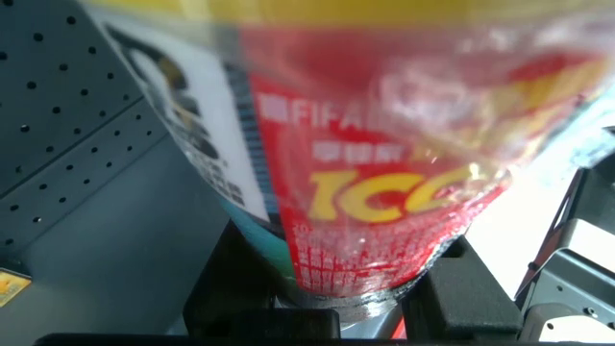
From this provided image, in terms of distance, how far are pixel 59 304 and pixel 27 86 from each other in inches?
6.58

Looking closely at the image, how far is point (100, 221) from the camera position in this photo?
0.28 metres

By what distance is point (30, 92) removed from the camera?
22.6cm

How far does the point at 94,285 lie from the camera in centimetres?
25.3

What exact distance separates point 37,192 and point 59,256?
0.185ft

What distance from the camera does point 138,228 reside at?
0.28 m

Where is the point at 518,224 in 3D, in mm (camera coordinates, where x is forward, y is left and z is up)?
(444, -300, -66)

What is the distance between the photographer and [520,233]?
0.44 metres

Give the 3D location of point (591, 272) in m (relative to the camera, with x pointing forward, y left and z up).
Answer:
(0.371, -0.337, -0.112)

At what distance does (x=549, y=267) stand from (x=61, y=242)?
53.1cm

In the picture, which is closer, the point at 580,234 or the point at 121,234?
the point at 121,234

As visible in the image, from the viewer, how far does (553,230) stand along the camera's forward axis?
0.42 m

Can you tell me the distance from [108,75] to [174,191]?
116 millimetres

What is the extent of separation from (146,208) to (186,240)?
0.05 metres

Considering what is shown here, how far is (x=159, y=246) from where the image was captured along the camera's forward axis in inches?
10.72

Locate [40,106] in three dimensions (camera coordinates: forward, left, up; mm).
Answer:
(235, 201, 54)

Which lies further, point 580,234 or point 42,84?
point 580,234

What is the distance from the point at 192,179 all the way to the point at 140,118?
79 millimetres

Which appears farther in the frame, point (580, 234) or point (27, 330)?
point (580, 234)

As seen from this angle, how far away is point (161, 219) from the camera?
0.28 metres

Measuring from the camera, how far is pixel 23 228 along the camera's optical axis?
260 millimetres
